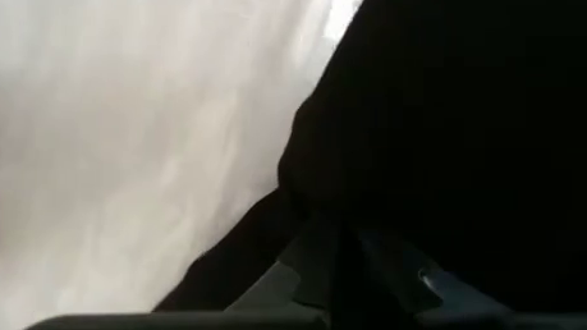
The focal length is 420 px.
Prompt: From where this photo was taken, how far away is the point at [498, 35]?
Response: It's roughly 0.097 meters from the lens.

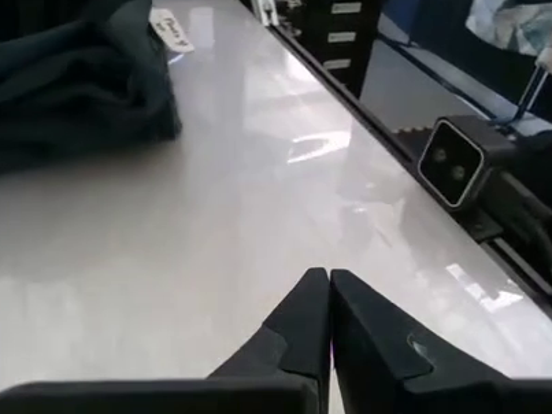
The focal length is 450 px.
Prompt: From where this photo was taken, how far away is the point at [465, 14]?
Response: It's roughly 2.284 meters from the lens.

